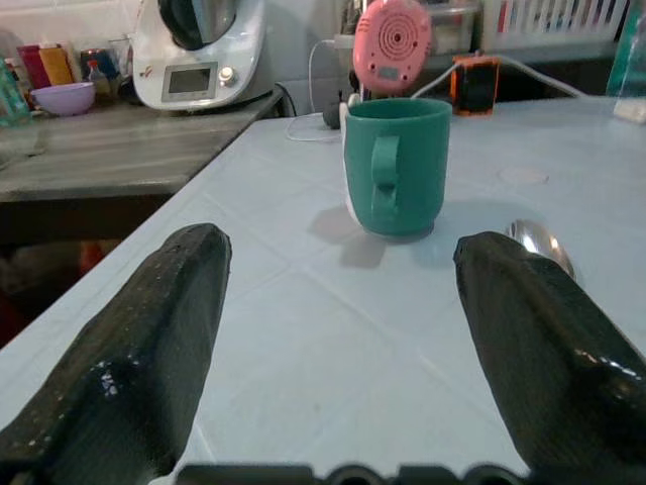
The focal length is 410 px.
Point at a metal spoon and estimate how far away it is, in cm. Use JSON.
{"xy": [528, 232], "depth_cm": 26.4}
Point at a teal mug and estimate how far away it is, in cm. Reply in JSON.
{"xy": [396, 156], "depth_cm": 25.1}
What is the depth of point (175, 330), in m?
0.066
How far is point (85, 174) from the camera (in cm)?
56.7
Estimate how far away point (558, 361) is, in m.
0.062
